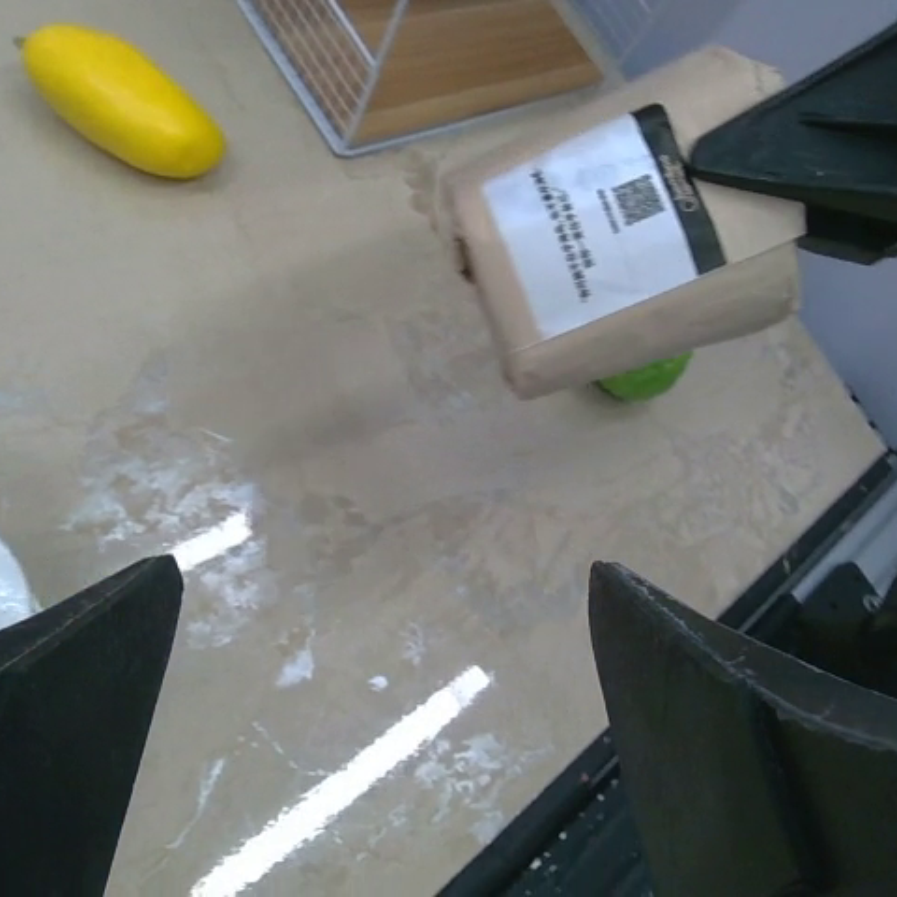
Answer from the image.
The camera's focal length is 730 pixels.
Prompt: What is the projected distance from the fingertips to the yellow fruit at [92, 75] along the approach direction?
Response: approx. 35.7 cm

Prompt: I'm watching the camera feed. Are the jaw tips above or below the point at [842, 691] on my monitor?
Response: above

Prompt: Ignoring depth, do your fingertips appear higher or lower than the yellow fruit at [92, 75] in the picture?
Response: lower

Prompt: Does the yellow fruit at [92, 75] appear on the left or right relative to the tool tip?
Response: left

